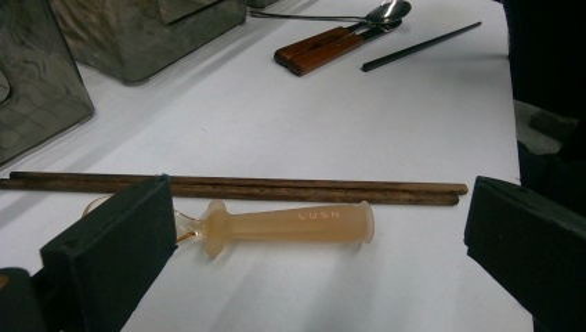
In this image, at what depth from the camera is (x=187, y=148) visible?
7.14 inches

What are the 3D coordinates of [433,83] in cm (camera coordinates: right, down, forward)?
(12.9, -7.6, 27.5)

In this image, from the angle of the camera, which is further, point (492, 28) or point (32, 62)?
point (492, 28)

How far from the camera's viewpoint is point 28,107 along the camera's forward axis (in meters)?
0.152

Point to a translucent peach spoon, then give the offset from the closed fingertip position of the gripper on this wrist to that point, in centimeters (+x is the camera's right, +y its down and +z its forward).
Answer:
(290, 224), offset (-1.1, 2.0, 2.8)

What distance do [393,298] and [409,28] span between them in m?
0.323

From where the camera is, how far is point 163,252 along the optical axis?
0.265 ft

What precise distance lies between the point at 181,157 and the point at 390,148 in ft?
0.447

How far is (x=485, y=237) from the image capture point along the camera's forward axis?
0.078 meters

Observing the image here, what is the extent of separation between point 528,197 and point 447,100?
0.695ft

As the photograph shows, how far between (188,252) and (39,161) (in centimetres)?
10.1

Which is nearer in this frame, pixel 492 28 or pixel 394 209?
pixel 394 209

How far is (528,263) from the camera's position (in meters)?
0.068

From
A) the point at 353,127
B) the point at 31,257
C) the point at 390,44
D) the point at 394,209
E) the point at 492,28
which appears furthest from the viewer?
the point at 492,28

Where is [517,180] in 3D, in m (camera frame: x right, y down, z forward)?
(0.153, 0.010, 0.203)

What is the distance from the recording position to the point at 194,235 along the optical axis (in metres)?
0.143

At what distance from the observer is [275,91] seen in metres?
0.231

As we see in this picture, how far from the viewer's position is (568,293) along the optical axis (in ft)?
0.200

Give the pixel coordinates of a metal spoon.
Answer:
(386, 11)
